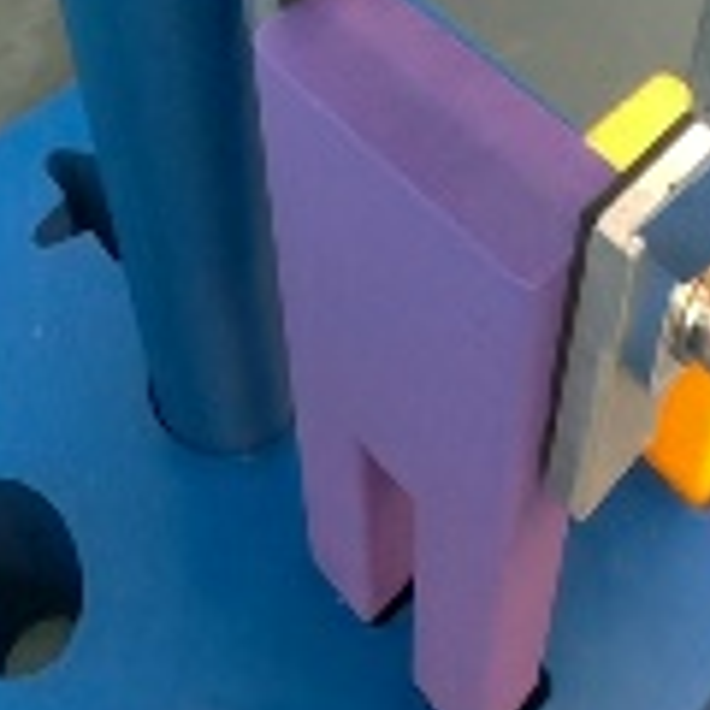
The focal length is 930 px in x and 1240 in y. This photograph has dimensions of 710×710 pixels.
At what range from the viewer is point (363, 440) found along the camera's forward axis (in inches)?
6.58

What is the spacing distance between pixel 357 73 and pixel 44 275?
0.147 metres

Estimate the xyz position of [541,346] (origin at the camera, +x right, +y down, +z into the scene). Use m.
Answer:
(0.024, -0.001, 0.122)

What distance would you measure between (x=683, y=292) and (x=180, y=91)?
3.67 inches

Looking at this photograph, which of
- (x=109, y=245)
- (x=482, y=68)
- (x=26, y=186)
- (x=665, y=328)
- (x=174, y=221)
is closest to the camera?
(x=665, y=328)

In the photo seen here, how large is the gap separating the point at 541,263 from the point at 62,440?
0.148 m

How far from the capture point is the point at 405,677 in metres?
0.192

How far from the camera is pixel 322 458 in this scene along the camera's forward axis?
186 millimetres

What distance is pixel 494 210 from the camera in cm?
12.2

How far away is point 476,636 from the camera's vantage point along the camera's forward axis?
0.536ft

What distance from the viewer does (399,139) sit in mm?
130

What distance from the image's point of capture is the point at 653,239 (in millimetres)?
111

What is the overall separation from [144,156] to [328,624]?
0.082 m

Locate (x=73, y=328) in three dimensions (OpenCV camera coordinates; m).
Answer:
(-0.073, -0.005, 0.247)

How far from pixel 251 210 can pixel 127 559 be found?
68 mm

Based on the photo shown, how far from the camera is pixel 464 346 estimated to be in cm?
13.0

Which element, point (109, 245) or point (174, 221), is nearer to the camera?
point (174, 221)

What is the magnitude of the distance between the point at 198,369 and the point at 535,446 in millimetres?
94

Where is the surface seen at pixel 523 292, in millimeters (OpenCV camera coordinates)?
(21, -6, 116)

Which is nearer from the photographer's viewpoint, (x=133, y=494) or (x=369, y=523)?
(x=369, y=523)

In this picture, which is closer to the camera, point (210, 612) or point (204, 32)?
point (204, 32)

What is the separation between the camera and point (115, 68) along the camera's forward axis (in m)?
0.165

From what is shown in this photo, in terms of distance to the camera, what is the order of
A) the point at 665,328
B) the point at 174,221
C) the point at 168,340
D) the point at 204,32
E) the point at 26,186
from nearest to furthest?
the point at 665,328
the point at 204,32
the point at 174,221
the point at 168,340
the point at 26,186
